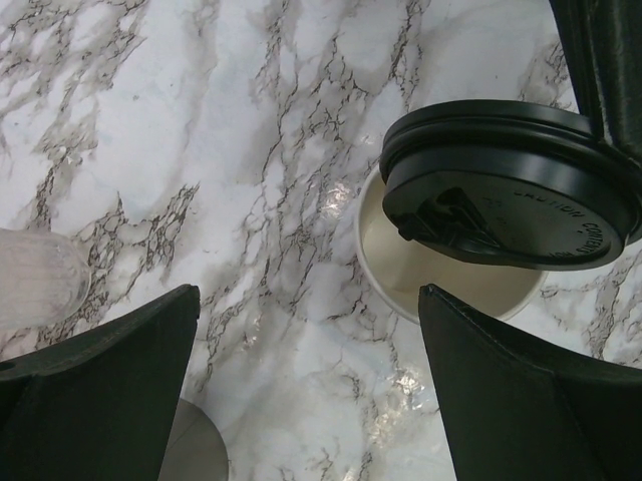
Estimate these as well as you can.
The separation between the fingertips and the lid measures 3.1 inches.
